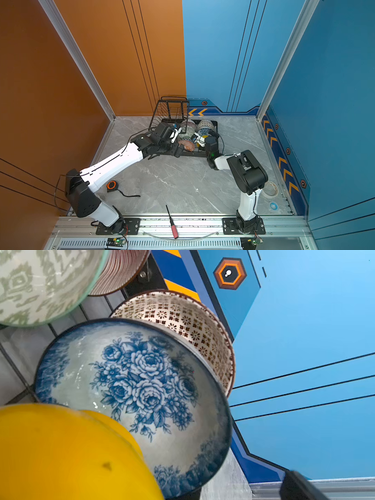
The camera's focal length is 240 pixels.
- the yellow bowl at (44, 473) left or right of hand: Left
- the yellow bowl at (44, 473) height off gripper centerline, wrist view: Up: 0.032 m
